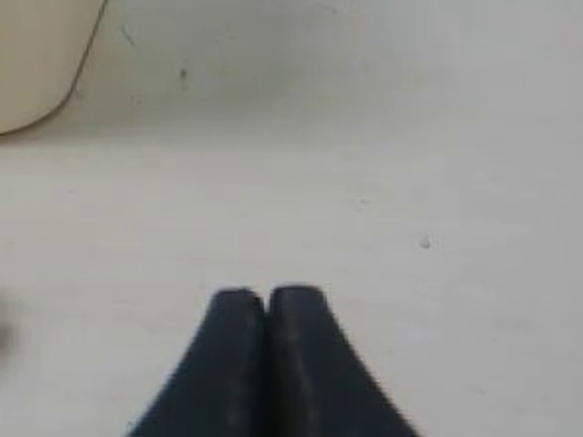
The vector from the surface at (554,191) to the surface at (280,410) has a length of 39.1 centimetres.
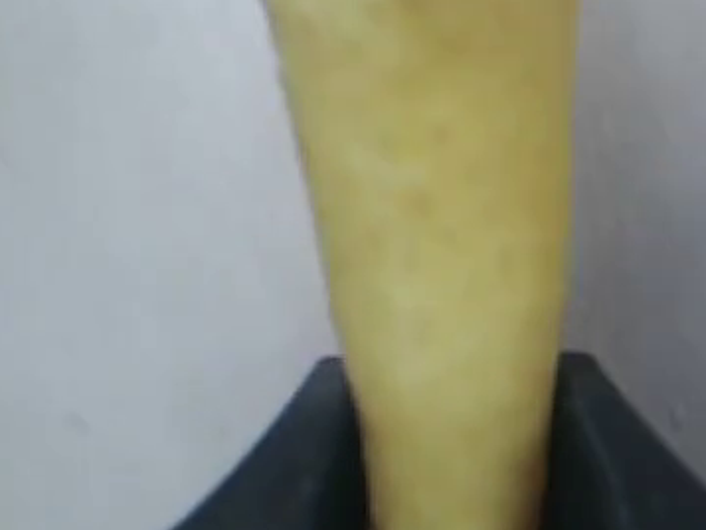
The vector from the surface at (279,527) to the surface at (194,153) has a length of 17.8 centimetres.
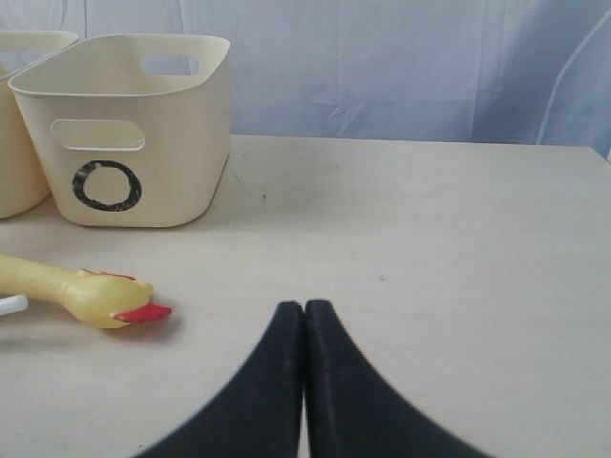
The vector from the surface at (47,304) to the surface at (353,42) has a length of 56.2 centimetres.
